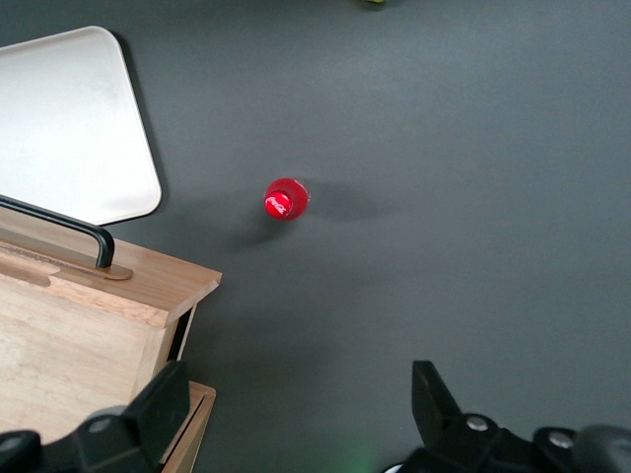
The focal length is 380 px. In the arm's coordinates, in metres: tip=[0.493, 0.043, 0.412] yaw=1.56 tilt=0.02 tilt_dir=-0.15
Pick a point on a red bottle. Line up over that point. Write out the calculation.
Red bottle: at (285, 199)
Spot straight below the gripper: (315, 229)
Gap right in the picture: about -0.028 m
Gap up in the picture: about 0.056 m
Picture right, in the arm's axes = (cos(yaw), sin(yaw)) = (cos(1.56), sin(1.56)) = (0.011, 1.000)
Picture up, in the arm's axes = (-sin(yaw), cos(yaw)) = (-1.000, 0.011)
Move = gap right * picture right + gap up * picture up = -0.028 * (0.011, 1.000) + 0.056 * (-1.000, 0.011) = (-0.056, -0.027) m
Goal = tip + move = (0.493, 0.043) + (-0.056, -0.027) = (0.437, 0.016) m
Length of the move = sqrt((-0.056)^2 + (-0.027)^2) = 0.062 m
Already lined up (within 0.02 m)? 0.062 >= 0.02, so no
